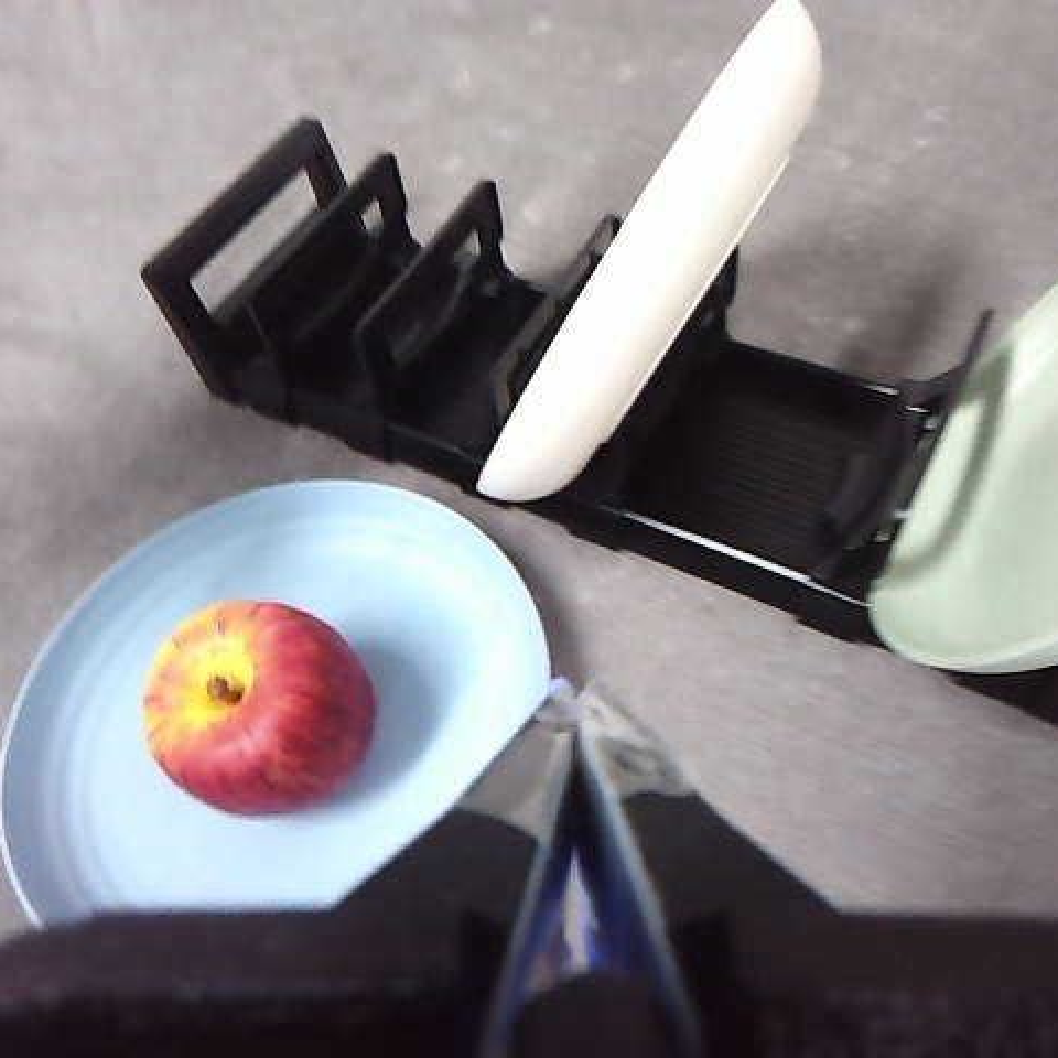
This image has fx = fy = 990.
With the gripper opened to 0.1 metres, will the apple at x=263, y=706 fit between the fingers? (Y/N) Y
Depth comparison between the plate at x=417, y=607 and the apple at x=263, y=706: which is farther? Farther: the plate
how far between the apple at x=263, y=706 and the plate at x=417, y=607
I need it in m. 0.100 metres or so.
